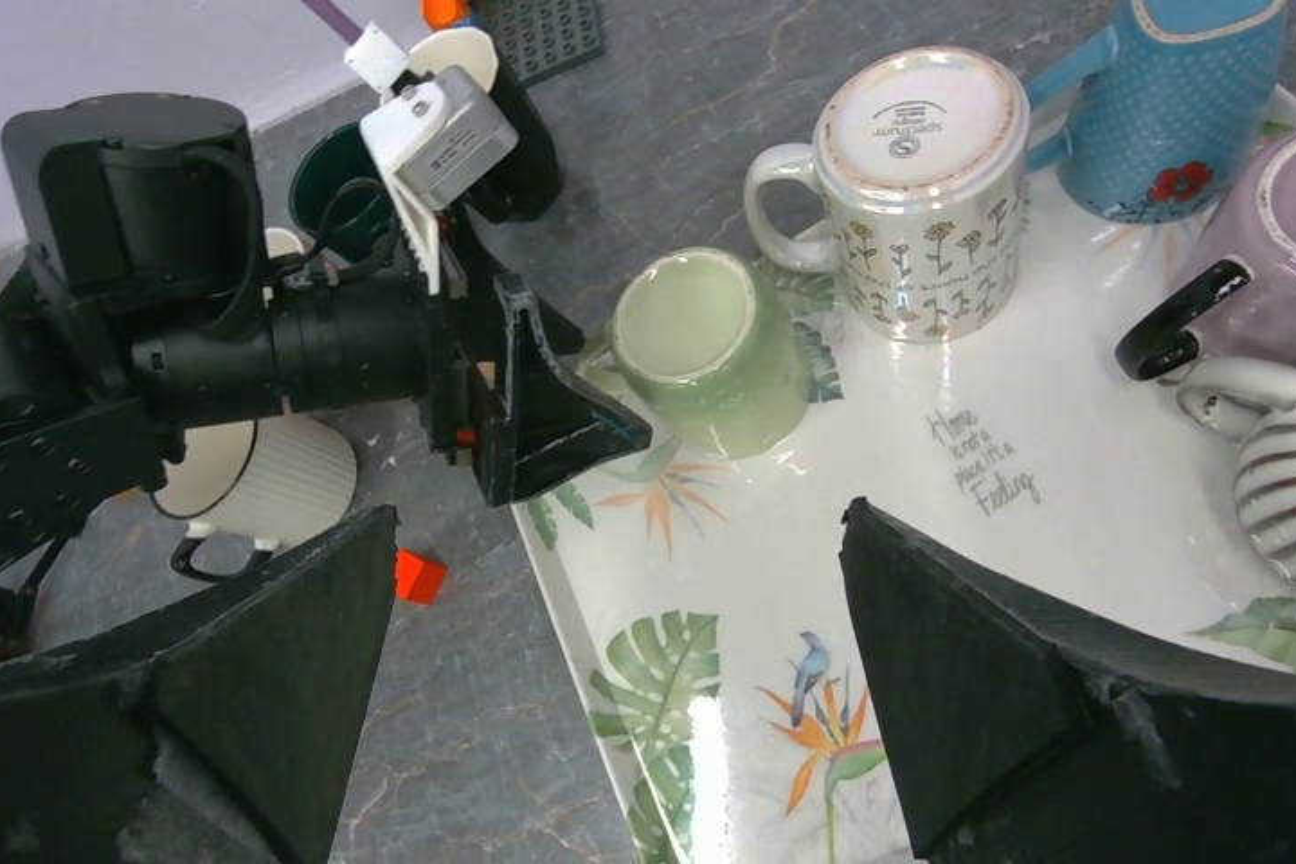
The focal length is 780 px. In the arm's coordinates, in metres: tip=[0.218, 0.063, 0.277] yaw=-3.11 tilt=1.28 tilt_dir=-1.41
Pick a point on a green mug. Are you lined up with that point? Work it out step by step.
Green mug: at (701, 341)
Spot straight below the gripper: (830, 649)
Gap right in the image ≈ -0.034 m
Gap up in the image ≈ 0.131 m
Image right, in the arm's axes = (cos(yaw), sin(yaw)) = (cos(-3.11), sin(-3.11)) = (-1.000, -0.032)
Image up, in the arm's axes = (-sin(yaw), cos(yaw)) = (0.032, -1.000)
Move = gap right · image right + gap up · image up = -0.034 · (-1.000, -0.032) + 0.131 · (0.032, -1.000) = (0.038, -0.130) m
Goal = tip + move = (0.218, 0.063) + (0.038, -0.130) = (0.256, -0.067) m
Length of the move = √(0.038² + (-0.130)²) = 0.135 m
Lined up (within 0.02 m)? 0.135 ≥ 0.02, so no
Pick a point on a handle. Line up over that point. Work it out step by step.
Handle: at (1156, 346)
Spot straight below the gripper: (830, 649)
Gap right in the image ≈ 0.152 m
Gap up in the image ≈ 0.113 m
Image right, in the arm's axes = (cos(yaw), sin(yaw)) = (cos(-3.11), sin(-3.11)) = (-1.000, -0.032)
Image up, in the arm's axes = (-sin(yaw), cos(yaw)) = (0.032, -1.000)
Move = gap right · image right + gap up · image up = 0.152 · (-1.000, -0.032) + 0.113 · (0.032, -1.000) = (-0.148, -0.118) m
Goal = tip + move = (0.218, 0.063) + (-0.148, -0.118) = (0.070, -0.055) m
Length of the move = √((-0.148)² + (-0.118)²) = 0.189 m
Lined up before the move (within 0.02 m)? 0.189 ≥ 0.02, so no
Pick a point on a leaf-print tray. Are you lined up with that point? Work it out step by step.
Leaf-print tray: at (992, 432)
Spot straight below the gripper: (830, 649)
Gap right in the image ≈ 0.087 m
Gap up in the image ≈ 0.099 m
Image right, in the arm's axes = (cos(yaw), sin(yaw)) = (cos(-3.11), sin(-3.11)) = (-1.000, -0.032)
Image up, in the arm's axes = (-sin(yaw), cos(yaw)) = (0.032, -1.000)
Move = gap right · image right + gap up · image up = 0.087 · (-1.000, -0.032) + 0.099 · (0.032, -1.000) = (-0.084, -0.102) m
Goal = tip + move = (0.218, 0.063) + (-0.084, -0.102) = (0.134, -0.039) m
Length of the move = √((-0.084)² + (-0.102)²) = 0.132 m
Lined up (within 0.02 m)? 0.132 ≥ 0.02, so no
